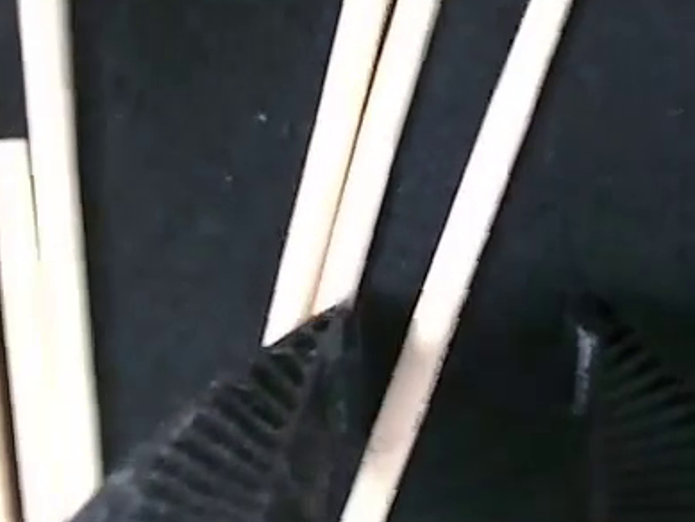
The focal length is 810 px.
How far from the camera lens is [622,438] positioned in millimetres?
97

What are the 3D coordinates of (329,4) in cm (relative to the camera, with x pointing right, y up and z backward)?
(-0.3, 3.6, -11.4)

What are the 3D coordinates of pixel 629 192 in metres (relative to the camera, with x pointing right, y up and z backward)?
(0.042, 0.010, -0.117)

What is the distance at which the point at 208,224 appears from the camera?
0.406 ft

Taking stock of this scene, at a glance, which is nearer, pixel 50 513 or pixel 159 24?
pixel 159 24

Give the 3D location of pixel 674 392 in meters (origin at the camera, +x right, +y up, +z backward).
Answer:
(0.043, -0.017, -0.105)

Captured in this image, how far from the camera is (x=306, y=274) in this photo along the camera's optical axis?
12.4 cm

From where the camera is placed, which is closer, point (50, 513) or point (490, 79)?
point (490, 79)

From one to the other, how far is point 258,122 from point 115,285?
1.32 inches

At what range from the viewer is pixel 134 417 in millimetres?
133

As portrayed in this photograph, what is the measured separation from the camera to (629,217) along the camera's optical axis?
118 millimetres

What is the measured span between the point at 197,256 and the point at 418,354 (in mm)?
37

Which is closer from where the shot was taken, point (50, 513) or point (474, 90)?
point (474, 90)

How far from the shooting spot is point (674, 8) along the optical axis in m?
0.110

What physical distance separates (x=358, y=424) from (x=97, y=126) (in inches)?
2.37

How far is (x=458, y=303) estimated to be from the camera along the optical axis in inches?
4.87

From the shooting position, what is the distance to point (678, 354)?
12.3 cm

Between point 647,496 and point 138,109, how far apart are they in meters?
0.085

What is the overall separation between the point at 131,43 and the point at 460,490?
0.279ft

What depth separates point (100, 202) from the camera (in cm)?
12.4
